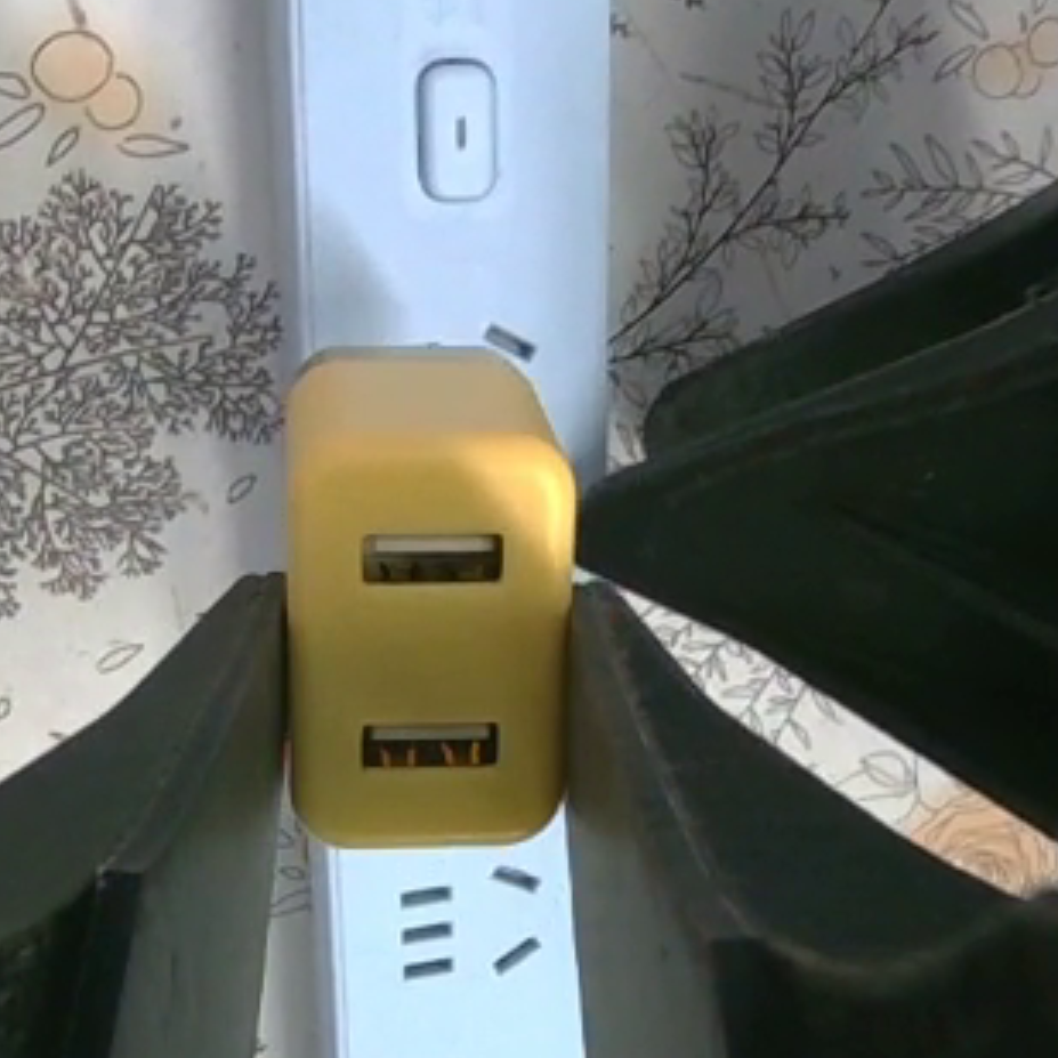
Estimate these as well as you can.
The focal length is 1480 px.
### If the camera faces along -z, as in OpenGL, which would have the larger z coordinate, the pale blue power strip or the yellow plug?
the yellow plug

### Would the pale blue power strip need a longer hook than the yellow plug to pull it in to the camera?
yes

